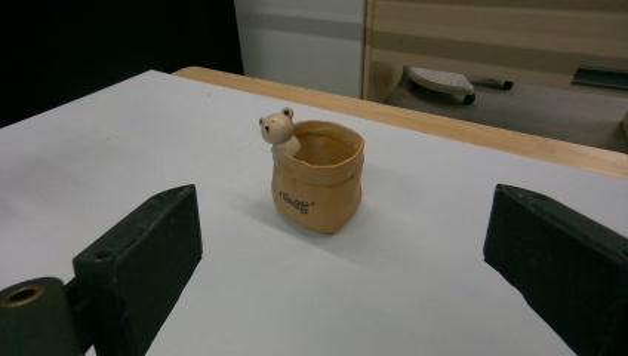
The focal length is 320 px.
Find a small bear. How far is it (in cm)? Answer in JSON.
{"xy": [276, 123], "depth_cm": 24.9}
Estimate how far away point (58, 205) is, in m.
0.337
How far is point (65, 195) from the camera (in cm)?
34.9
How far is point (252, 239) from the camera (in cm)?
28.9
